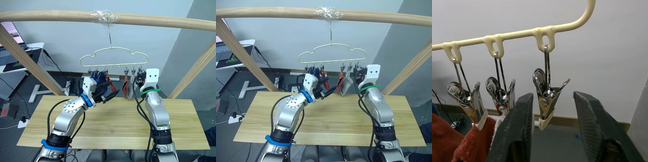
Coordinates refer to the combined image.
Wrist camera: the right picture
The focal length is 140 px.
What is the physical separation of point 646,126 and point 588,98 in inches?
34.79

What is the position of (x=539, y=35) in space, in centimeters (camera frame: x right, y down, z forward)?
(-0.1, -4.1, 12.5)

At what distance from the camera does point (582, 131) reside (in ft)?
0.278

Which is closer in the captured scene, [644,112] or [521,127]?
[521,127]

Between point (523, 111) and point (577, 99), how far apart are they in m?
0.042

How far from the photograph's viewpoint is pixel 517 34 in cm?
12.7

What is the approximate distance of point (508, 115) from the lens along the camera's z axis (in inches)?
2.86

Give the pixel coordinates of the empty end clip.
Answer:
(547, 100)

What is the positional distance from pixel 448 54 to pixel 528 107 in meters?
0.124

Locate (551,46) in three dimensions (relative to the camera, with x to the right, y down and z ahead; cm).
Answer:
(1.2, -3.3, 13.6)

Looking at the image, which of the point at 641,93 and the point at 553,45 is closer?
the point at 553,45

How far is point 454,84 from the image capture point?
5.83 inches

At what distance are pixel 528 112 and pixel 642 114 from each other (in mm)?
921

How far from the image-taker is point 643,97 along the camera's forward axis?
74.6cm

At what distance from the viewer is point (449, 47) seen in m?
0.146

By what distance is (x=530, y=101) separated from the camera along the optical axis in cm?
8.8

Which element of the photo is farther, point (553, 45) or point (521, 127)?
point (553, 45)

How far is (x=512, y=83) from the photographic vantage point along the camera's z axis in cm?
16.1
